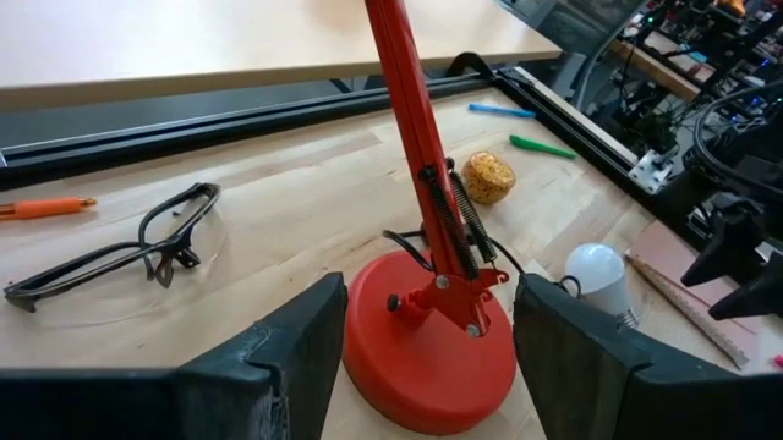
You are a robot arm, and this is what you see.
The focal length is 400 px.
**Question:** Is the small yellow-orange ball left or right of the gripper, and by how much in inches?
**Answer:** right by 3.9

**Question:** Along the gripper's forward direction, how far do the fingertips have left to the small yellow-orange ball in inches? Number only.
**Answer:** 14.0

